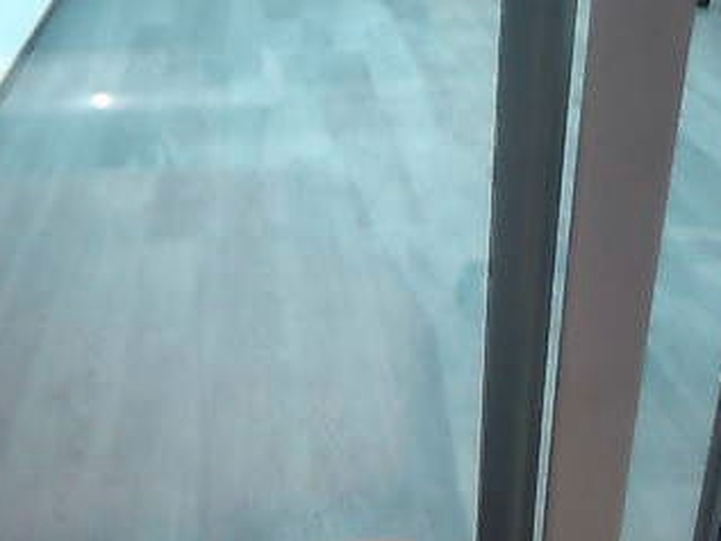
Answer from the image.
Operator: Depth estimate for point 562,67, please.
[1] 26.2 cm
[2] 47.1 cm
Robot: 2
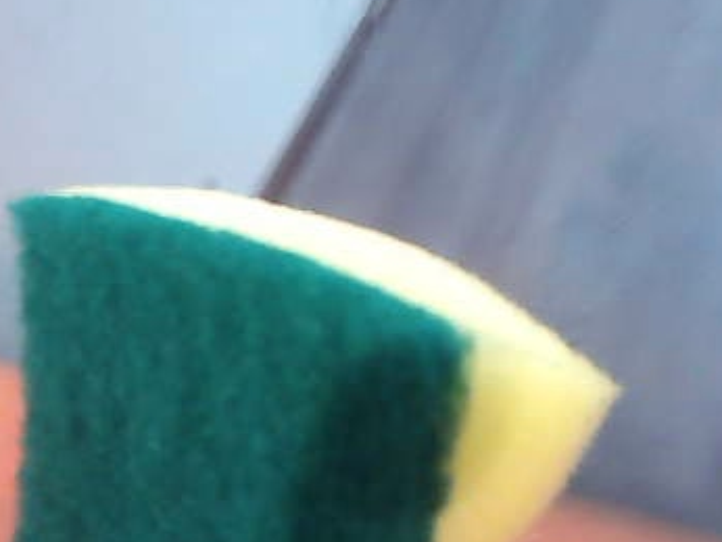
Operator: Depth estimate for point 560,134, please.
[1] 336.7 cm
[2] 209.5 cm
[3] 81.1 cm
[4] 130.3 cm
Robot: 4
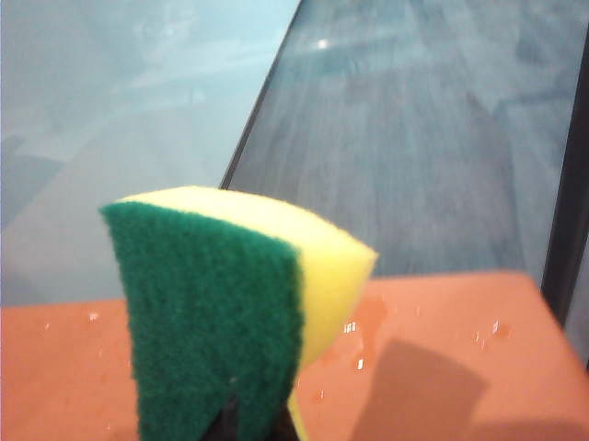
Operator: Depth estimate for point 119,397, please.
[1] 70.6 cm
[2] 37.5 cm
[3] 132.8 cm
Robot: 2
